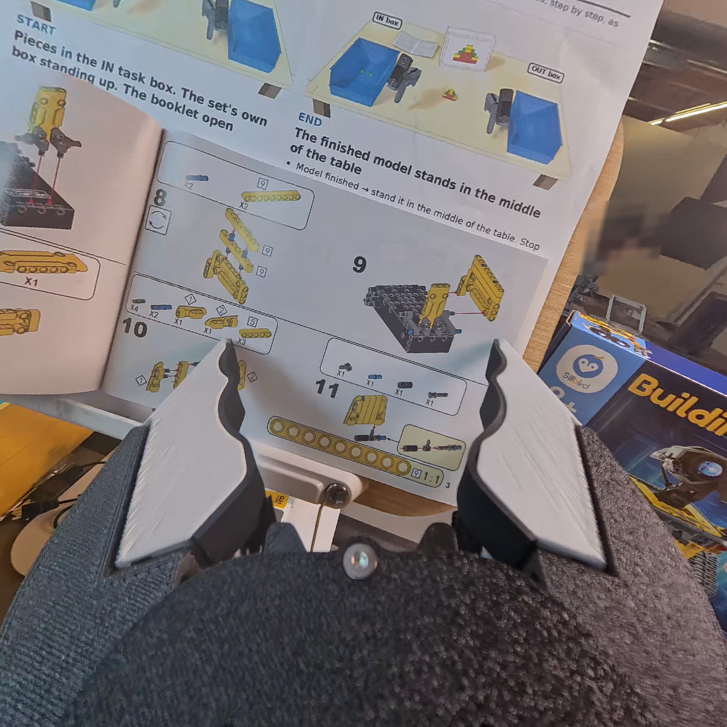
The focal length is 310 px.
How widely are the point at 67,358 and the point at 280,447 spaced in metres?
0.10

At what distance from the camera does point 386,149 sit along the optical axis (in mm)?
137

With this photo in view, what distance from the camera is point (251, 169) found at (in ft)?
0.46

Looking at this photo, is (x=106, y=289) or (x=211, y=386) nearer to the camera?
(x=211, y=386)

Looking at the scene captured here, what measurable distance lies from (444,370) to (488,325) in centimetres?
2.8

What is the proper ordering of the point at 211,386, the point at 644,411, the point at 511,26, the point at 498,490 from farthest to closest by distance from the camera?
the point at 644,411
the point at 511,26
the point at 211,386
the point at 498,490

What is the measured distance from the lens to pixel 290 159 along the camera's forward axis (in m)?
0.14

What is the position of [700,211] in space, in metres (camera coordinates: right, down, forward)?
(1.247, -0.562, 1.130)

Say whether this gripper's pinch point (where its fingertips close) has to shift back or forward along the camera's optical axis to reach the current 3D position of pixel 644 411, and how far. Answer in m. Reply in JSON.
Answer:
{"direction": "forward", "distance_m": 0.110}

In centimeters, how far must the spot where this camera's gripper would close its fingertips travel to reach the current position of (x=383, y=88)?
11.0

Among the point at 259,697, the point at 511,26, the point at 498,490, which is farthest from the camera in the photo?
the point at 511,26

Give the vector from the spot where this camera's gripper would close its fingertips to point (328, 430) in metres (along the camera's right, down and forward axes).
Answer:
(-0.017, 0.047, -0.004)

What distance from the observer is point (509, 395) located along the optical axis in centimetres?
9.5

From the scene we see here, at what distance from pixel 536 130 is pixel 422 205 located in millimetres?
57

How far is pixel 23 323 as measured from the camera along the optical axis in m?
0.12

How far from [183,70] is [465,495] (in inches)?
8.18

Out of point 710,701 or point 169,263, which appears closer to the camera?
point 710,701

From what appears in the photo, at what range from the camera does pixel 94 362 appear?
0.14 metres

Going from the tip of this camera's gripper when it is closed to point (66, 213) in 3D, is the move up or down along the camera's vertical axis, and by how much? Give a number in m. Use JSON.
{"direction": "up", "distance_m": 0.051}

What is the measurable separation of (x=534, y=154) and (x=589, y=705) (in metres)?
0.17

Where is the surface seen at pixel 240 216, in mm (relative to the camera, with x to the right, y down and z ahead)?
(-57, -68, 141)

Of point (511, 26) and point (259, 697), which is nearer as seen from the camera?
point (259, 697)

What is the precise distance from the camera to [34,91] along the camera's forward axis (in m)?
0.13

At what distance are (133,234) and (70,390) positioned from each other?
0.08 metres

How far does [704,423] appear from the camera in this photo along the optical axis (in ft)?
0.80

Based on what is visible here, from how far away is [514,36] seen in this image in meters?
0.13

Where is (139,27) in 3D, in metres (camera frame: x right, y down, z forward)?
(-0.102, -0.153, 0.139)
